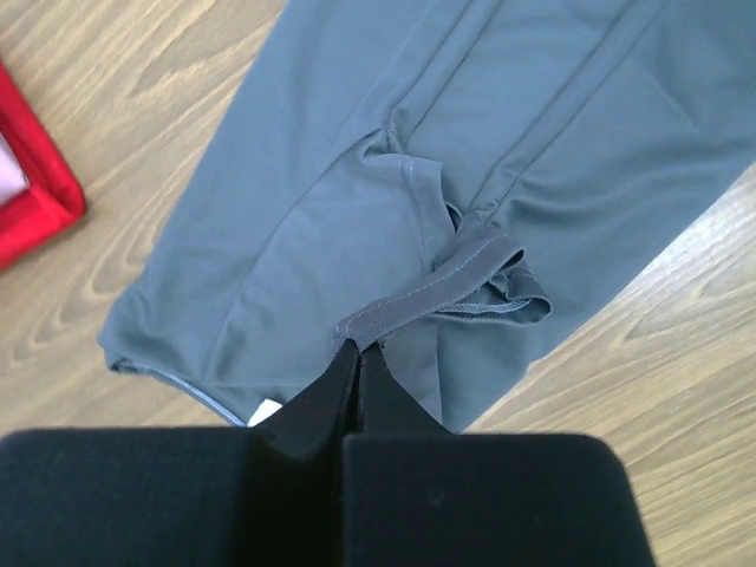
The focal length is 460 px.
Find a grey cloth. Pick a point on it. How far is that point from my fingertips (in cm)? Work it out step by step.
Where the fingertips would meet: pixel (361, 347), depth ≈ 14.9 cm
Grey cloth: pixel (437, 180), depth ≈ 23.0 cm
Forward = object depth − fingertip depth = 23.0 − 14.9 = 8.1 cm
Right of the fingertips ≈ 3.5 cm
Down from the fingertips ≈ -7.3 cm
Total distance = √(forward² + right² + down²) = √(8.1² + 3.5² + (-7.3)²) = 11.5 cm
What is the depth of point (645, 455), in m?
0.277
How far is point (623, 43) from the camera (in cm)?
23.4
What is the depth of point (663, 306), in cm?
25.8
